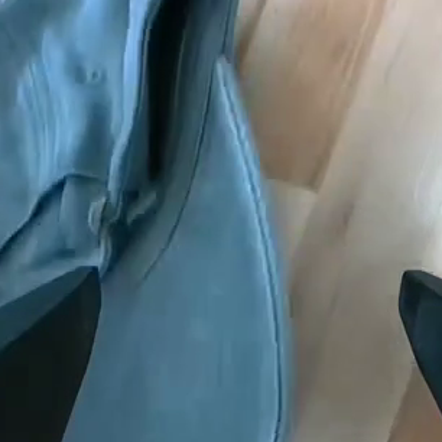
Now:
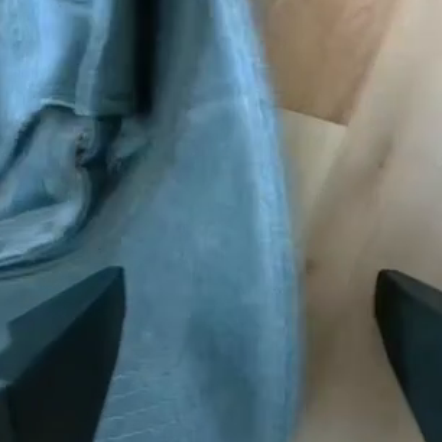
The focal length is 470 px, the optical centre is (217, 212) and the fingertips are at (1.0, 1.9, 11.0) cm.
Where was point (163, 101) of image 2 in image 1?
[172, 173]
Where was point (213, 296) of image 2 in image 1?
[218, 336]
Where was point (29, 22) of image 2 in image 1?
[49, 98]
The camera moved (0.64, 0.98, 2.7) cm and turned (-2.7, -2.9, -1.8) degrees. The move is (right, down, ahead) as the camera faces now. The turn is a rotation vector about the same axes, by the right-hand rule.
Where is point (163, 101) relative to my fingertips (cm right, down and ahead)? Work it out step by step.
Same point in image 1: (172, 173)
Lens distortion: small
Corrected for the turn = (172, 173) rotated by (2.7, 2.9, 1.8) degrees = (197, 150)
Parallax in y = 150 - 101 = 49 px
Pixels from centre = 150 - 212 = -62 px
Depth = (focal length × move down - pixels from centre × move ahead) / parallax = (470 × 0.98 - (-62) × 2.7) / 49 = (460.6 - (-167.4)) / 49 = 628 / 49 = 12.8 cm
Right of the camera = (x - centre x) × depth / focal length = (163 - 217) × 12.8 / 470 = -1.5 cm
Down from the camera = (y - centre y) × depth / focal length = (101 - 212) × 12.8 / 470 = -3.0 cm
Offset = (right, down, depth) - fingertips = (-1.5, -3.0, 12.8) - (1.0, 1.9, 11.0) = (-2.5, -4.9, 1.8) cm
Between the fingers? no
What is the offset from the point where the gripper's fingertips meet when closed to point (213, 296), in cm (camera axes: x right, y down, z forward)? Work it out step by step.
Same point in image 1: (218, 336)
Lens distortion: small
Corrected for the turn = (218, 336) rotated by (2.7, 2.9, 1.8) degrees = (238, 313)
Parallax in x = 238 - 213 = 25 px
Pixels from centre = 238 - 217 = 21 px
Depth = (focal length × move right - pixels from centre × move ahead) / parallax = (470 × 0.64 - 21 × 2.7) / 25 = (300.8 - 56.7) / 25 = 244.1 / 25 = 9.8 cm
Right of the camera = (x - centre x) × depth / focal length = (213 - 217) × 9.8 / 470 = -0.1 cm
Down from the camera = (y - centre y) × depth / focal length = (296 - 212) × 9.8 / 470 = 1.8 cm
Offset = (right, down, depth) - fingertips = (-0.1, 1.8, 9.8) - (1.0, 1.9, 11.0) = (-1.1, -0.1, -1.2) cm
Between the fingers? yes
